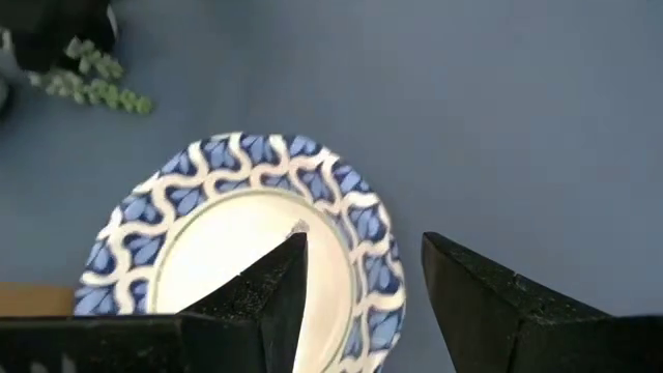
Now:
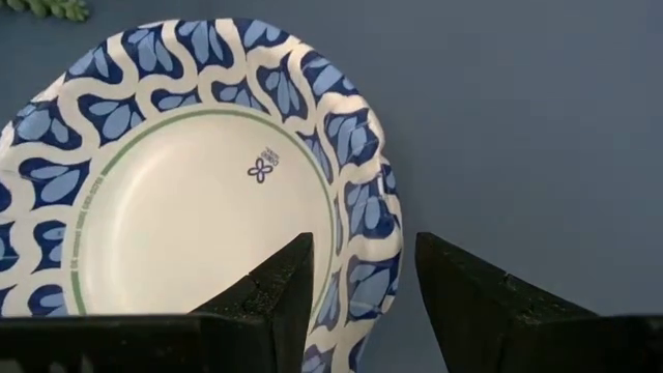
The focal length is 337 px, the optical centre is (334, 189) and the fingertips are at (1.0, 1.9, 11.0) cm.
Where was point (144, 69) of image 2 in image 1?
[213, 166]
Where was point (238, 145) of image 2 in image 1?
[276, 217]
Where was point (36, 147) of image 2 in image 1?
[134, 225]
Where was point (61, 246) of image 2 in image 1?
[145, 297]
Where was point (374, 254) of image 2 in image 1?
[386, 305]
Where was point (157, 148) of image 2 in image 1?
[214, 219]
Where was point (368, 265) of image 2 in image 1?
[383, 312]
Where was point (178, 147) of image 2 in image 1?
[230, 218]
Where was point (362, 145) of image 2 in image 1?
[376, 230]
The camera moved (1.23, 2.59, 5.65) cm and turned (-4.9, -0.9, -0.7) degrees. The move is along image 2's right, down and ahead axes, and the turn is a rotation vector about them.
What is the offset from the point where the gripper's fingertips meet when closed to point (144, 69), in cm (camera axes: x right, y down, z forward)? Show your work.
In image 1: (213, 166)
Lens distortion: small
Corrected for the turn = (213, 166) rotated by (4.9, 0.9, 0.7) degrees = (218, 136)
Parallax in x = 218 - 144 = 74 px
Pixels from centre = 218 - 334 = -116 px
Depth = (focal length * move right - pixels from centre * move ahead) / parallax = (337 * 1.23 - (-116) * 5.65) / 74 = (414.51 - (-655.4)) / 74 = 1069.91 / 74 = 14.5 cm
Right of the camera = (x - centre x) * depth / focal length = (144 - 334) * 14.5 / 337 = -8.2 cm
Down from the camera = (y - centre y) * depth / focal length = (69 - 189) * 14.5 / 337 = -5.2 cm
Offset = (right, down, depth) - fingertips = (-8.2, -5.2, 14.5) - (1.0, 1.9, 11.0) = (-9.2, -7.1, 3.5) cm
Between the fingers? no
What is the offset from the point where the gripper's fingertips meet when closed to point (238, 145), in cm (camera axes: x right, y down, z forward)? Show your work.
In image 1: (276, 217)
Lens distortion: small
Corrected for the turn = (276, 217) rotated by (4.9, 0.9, 0.7) degrees = (281, 187)
Parallax in x = 281 - 238 = 43 px
Pixels from centre = 281 - 334 = -53 px
Depth = (focal length * move right - pixels from centre * move ahead) / parallax = (337 * 1.23 - (-53) * 5.65) / 43 = (414.51 - (-299.45)) / 43 = 713.96 / 43 = 16.6 cm
Right of the camera = (x - centre x) * depth / focal length = (238 - 334) * 16.6 / 337 = -4.7 cm
Down from the camera = (y - centre y) * depth / focal length = (145 - 189) * 16.6 / 337 = -2.2 cm
Offset = (right, down, depth) - fingertips = (-4.7, -2.2, 16.6) - (1.0, 1.9, 11.0) = (-5.7, -4.1, 5.6) cm
Between the fingers? no
